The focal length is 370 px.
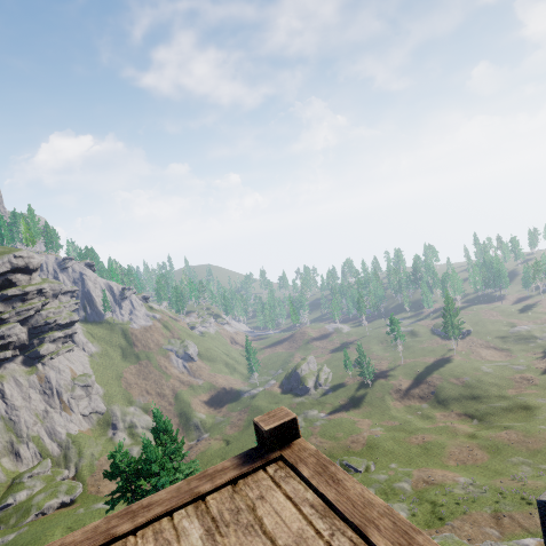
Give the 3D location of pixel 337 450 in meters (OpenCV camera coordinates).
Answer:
(10.38, 28.93, 61.92)

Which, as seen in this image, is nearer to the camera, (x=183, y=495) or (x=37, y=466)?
(x=183, y=495)

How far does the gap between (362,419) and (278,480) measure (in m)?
76.0

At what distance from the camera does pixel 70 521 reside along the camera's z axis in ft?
168

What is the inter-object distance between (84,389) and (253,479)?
3386 inches

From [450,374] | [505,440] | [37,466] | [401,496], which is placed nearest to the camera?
[401,496]

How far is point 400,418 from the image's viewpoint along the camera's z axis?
71.1m

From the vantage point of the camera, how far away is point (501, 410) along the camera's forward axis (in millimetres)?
65541

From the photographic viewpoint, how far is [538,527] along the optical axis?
35.8 metres

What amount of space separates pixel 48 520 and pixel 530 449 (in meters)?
67.6

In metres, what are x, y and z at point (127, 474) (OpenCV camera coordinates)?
(-13.91, 19.09, 35.55)

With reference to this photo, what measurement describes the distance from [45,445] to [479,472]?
68960 mm

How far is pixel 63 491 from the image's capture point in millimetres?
57788

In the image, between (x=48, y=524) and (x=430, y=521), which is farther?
(x=48, y=524)

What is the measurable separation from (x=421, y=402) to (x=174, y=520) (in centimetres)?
8406

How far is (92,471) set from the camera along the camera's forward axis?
6473cm

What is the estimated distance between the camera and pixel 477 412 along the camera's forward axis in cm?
6817

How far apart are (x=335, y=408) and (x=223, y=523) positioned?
263 feet

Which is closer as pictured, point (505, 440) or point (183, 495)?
point (183, 495)

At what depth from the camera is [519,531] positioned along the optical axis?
35.8 metres

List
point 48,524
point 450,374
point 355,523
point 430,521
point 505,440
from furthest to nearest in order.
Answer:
point 450,374
point 505,440
point 48,524
point 430,521
point 355,523

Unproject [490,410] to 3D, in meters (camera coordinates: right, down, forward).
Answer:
(38.15, 23.99, 66.78)

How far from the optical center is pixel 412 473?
163 feet
